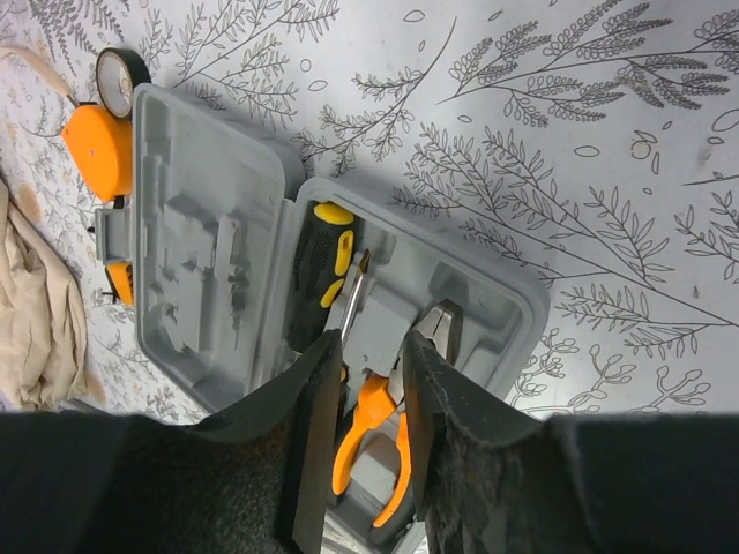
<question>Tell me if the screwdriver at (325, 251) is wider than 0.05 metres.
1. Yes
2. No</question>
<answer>2</answer>
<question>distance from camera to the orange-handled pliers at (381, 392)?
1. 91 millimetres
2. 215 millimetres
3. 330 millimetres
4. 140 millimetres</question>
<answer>2</answer>
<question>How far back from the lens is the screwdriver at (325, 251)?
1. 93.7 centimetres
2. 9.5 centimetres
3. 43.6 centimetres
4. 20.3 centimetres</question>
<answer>4</answer>
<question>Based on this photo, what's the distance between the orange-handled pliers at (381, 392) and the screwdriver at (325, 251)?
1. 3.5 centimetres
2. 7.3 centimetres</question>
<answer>2</answer>
